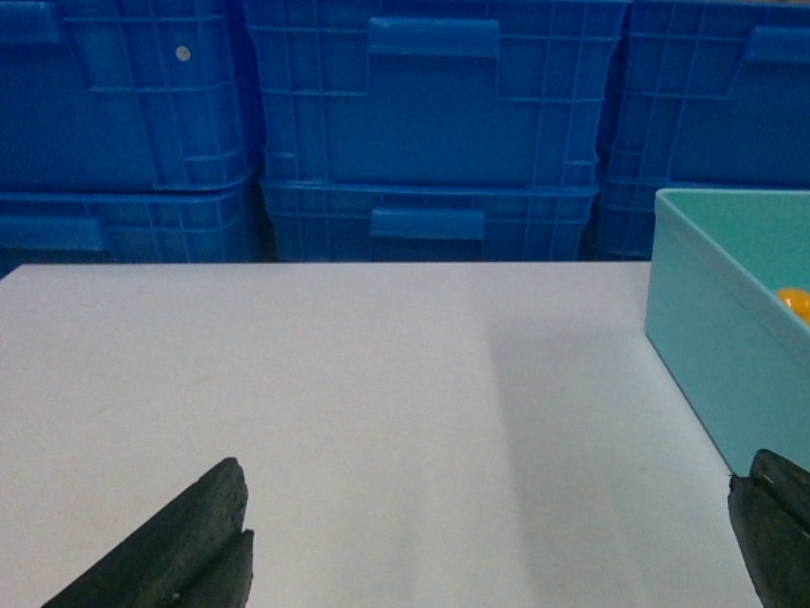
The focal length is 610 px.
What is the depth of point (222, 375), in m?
0.38
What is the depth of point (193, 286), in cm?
47.9
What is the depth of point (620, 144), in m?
0.56
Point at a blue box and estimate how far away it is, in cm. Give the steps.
Position in the image: (463, 89)
Endpoints: (260, 82), (603, 89)
Apparent span = √((603 − 260)² + (89 − 82)²) = 343 px
Actual span ≈ 28.3 cm
Depth = focal length × actual span / apparent span = 610 × 28.3 / 343 = 50.3 cm
